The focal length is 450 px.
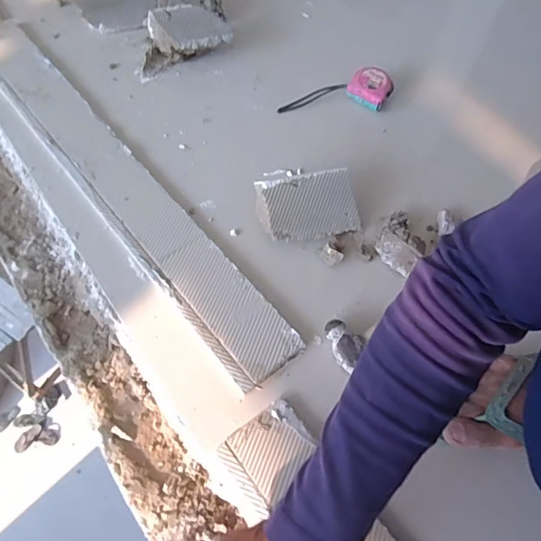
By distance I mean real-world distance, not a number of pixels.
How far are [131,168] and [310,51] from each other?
0.674 m

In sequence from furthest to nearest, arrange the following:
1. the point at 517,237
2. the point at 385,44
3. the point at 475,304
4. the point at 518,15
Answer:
the point at 385,44
the point at 518,15
the point at 475,304
the point at 517,237

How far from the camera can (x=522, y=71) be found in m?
1.016

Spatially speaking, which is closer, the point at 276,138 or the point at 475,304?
the point at 475,304

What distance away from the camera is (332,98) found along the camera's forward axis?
0.757 metres

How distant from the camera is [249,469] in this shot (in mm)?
469

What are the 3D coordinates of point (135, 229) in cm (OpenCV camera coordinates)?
(-18.1, -5.4, 60.7)

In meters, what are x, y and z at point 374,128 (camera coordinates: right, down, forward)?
(0.170, -0.232, 0.740)

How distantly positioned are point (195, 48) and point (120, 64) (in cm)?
14.1

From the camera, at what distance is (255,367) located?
1.713 feet

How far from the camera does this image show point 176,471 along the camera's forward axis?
53.6 centimetres

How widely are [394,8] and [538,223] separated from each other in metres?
1.107

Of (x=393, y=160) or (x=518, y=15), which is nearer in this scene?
(x=393, y=160)

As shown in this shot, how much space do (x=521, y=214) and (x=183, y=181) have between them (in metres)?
0.491

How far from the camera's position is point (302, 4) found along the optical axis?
1.096m

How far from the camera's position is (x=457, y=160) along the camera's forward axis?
2.349 feet

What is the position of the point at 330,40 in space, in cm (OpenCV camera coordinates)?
(14.9, -56.8, 112.1)

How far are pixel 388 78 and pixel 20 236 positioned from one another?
635mm

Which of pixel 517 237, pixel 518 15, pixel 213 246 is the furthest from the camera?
pixel 518 15

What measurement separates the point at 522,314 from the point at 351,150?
0.490 meters

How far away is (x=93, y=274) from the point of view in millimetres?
591

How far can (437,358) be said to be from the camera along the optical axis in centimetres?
30.6

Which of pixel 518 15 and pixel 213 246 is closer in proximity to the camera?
pixel 213 246
